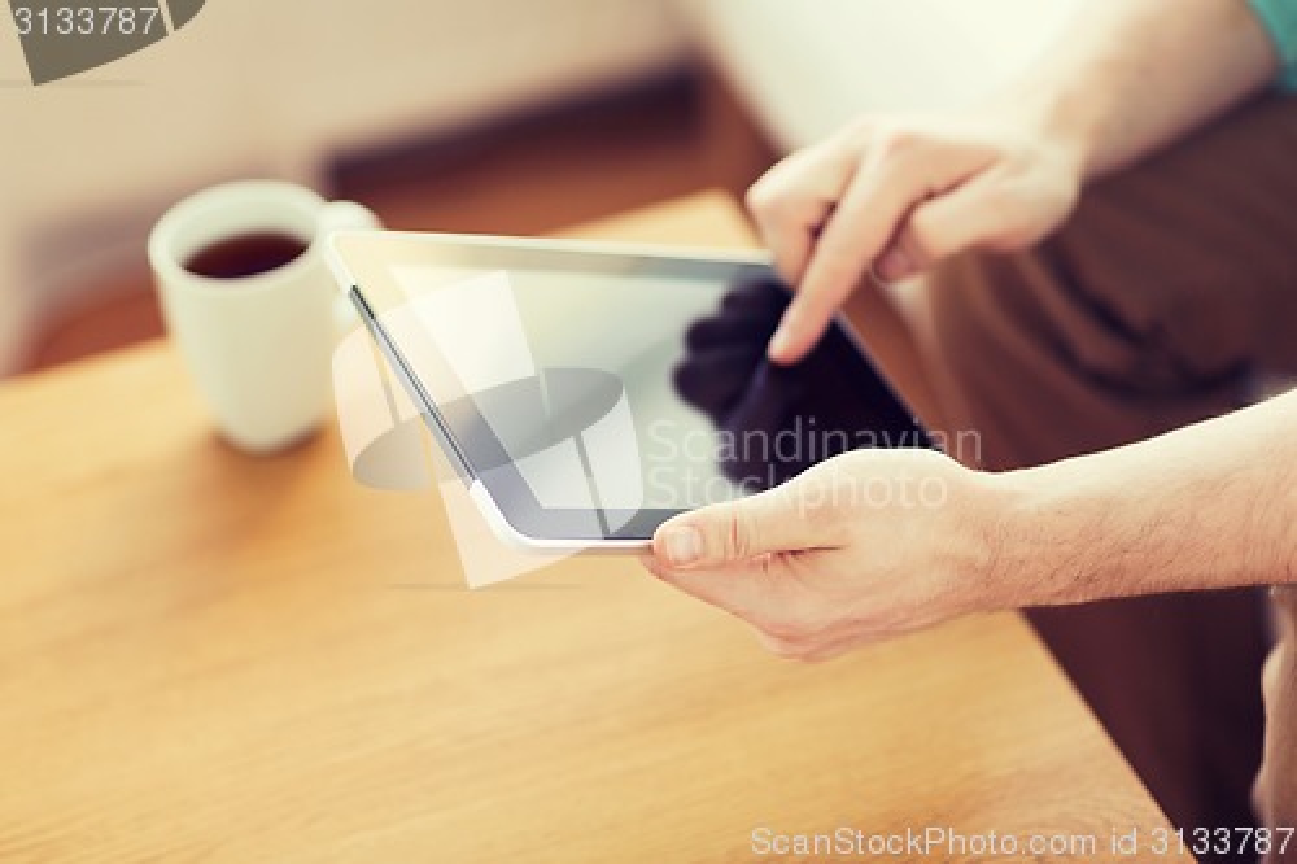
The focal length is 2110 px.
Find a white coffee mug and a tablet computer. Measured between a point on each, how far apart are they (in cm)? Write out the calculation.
White coffee mug: pixel (255, 310), depth ≈ 84.1 cm
Tablet computer: pixel (605, 377), depth ≈ 81.3 cm
Offset in the image plane ≈ 14.3 cm
Depth offset = 84.1 - 81.3 = 2.8 cm
Straight-line distance = √(offset in the image plane² + depth offset²) = √(14.3² + 2.8²) = 14.6 cm
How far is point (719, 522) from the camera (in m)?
0.720
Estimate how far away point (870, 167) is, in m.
0.868
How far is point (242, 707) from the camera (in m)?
0.809
